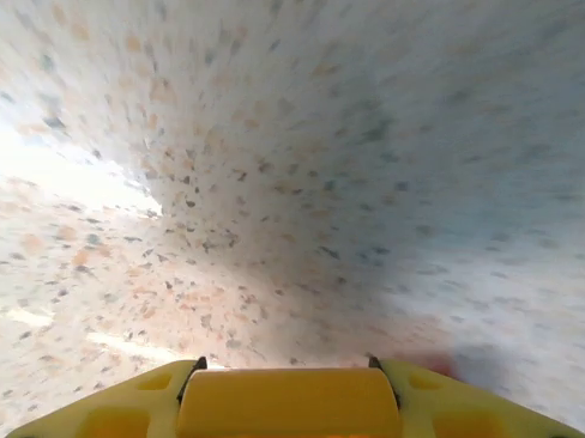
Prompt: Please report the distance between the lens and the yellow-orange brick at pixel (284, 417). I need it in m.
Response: 0.063 m, roughly.

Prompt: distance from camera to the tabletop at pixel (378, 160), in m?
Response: About 0.099 m.

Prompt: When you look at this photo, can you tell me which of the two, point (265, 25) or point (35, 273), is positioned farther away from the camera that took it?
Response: I think point (35, 273).

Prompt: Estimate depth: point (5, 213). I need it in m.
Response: Close to 0.101 m.

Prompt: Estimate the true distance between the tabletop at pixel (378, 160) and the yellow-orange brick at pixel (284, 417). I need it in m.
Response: Roughly 0.056 m.

